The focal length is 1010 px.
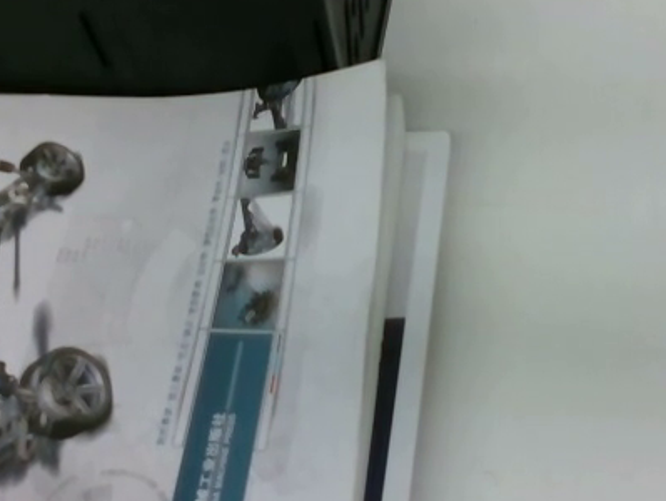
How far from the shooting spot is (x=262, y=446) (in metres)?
0.303

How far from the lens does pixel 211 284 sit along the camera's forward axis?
0.339 meters

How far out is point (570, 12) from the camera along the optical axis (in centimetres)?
44.2

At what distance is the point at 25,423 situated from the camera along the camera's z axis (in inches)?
12.50

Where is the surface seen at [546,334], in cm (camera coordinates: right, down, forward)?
(7.6, 3.0, 35.7)

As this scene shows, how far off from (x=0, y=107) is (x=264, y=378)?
157 millimetres

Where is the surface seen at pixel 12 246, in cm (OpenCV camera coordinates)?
(-10.9, -0.1, 35.6)

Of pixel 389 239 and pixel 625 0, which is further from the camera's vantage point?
pixel 625 0

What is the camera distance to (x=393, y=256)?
357 mm

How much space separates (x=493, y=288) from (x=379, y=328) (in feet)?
0.186

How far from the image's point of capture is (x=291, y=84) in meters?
0.371

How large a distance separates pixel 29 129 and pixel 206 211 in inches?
3.12

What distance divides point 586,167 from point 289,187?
123mm

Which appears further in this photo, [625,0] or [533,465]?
[625,0]

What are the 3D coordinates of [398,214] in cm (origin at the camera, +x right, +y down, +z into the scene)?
(2.3, -1.3, 36.6)

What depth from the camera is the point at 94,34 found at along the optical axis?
0.368 meters

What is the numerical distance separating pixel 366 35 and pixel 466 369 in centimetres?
14.7

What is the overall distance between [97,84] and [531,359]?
190mm

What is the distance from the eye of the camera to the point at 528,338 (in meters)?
0.357

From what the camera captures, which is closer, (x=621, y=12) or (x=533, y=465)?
(x=533, y=465)

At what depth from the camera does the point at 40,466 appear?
309mm
